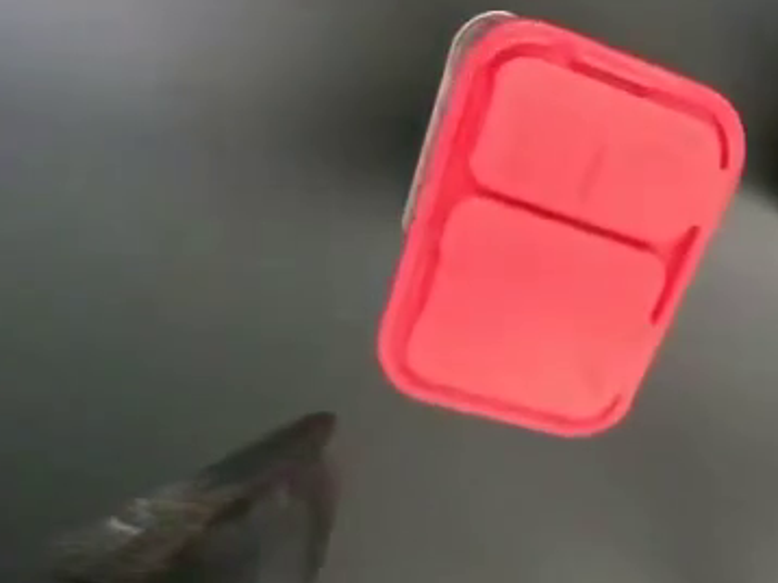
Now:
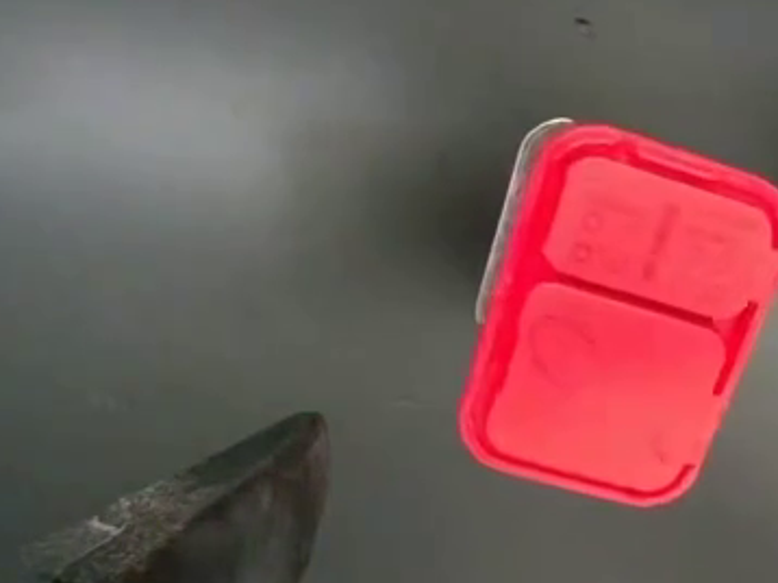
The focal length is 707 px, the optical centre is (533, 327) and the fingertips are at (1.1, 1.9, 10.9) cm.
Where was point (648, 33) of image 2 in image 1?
out of view
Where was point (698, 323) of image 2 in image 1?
[636, 246]
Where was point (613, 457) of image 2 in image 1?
[543, 386]
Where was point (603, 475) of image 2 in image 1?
[531, 403]
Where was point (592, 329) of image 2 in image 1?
[522, 251]
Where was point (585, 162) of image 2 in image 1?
[519, 63]
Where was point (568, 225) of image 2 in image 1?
[498, 135]
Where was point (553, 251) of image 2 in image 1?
[481, 165]
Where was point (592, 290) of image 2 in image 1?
[523, 209]
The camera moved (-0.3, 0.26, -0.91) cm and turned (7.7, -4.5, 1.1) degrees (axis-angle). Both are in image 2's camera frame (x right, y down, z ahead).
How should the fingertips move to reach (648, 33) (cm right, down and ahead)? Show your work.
In image 1: out of view, so can't triangulate
Depth ≈ 18.3 cm
Right of the camera = (x - centre x) × depth / focal length = (648 - 533) × 18.3 / 707 = 3.0 cm
Down from the camera = (y - centre y) × depth / focal length = (33 - 327) × 18.3 / 707 = -7.6 cm
From the fingertips = (right, down, depth) - fingertips = (3.0, -7.6, 18.3) - (1.1, 1.9, 10.9) = (1.9, -9.5, 7.4) cm
Between the fingers? no
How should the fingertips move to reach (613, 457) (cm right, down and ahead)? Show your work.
In image 1: (543, 386)
Lens distortion: small
Corrected for the turn = (543, 386) rotated by (-7.7, 4.5, -1.1) degrees = (602, 483)
Parallax in y = 483 - 457 = 26 px
Pixels from centre = 483 - 327 = 156 px
Depth = (focal length × move down - pixels from centre × move ahead) / parallax = (707 × 0.26 - 156 × (-0.91)) / 26 = (183.82 - (-141.96)) / 26 = 325.78 / 26 = 12.5 cm
Right of the camera = (x - centre x) × depth / focal length = (613 - 533) × 12.5 / 707 = 1.4 cm
Down from the camera = (y - centre y) × depth / focal length = (457 - 327) × 12.5 / 707 = 2.3 cm
From the fingertips = (right, down, depth) - fingertips = (1.4, 2.3, 12.5) - (1.1, 1.9, 10.9) = (0.3, 0.4, 1.6) cm
Between the fingers? maybe
